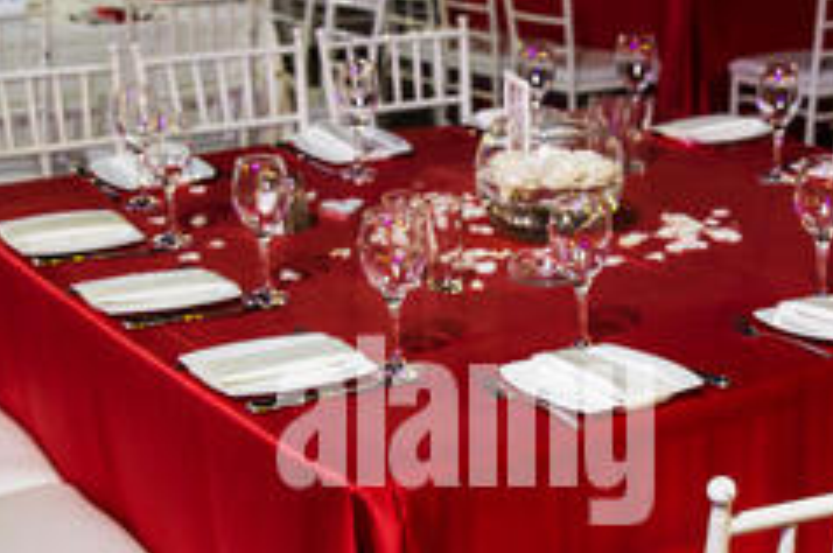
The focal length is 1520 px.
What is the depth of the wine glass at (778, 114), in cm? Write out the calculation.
Endpoints: (778, 59), (778, 183)
Physical span ≈ 22.7 cm
Apparent span = 183 - 59 = 124 px
Distance from the camera = focal length * physical span / apparent span = 1520 * 22.7 / 124 = 278.3 cm
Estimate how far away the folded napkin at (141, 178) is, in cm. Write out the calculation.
Endpoints: (85, 168), (215, 177)
Physical span ≈ 24.0 cm
Apparent span = sqrt((215 - 85)^2 + (177 - 168)^2) = 130 px
Distance from the camera = focal length * physical span / apparent span = 1520 * 24.0 / 130 = 280.6 cm
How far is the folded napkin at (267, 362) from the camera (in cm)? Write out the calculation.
Endpoints: (190, 375), (365, 353)
Physical span ≈ 21.9 cm
Apparent span = sqrt((365 - 190)^2 + (375 - 353)^2) = 176 px
Distance from the camera = focal length * physical span / apparent span = 1520 * 21.9 / 176 = 189.1 cm
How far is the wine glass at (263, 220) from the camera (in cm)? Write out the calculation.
Endpoints: (263, 152), (263, 307)
Physical span ≈ 21.5 cm
Apparent span = 307 - 152 = 155 px
Distance from the camera = focal length * physical span / apparent span = 1520 * 21.5 / 155 = 210.8 cm
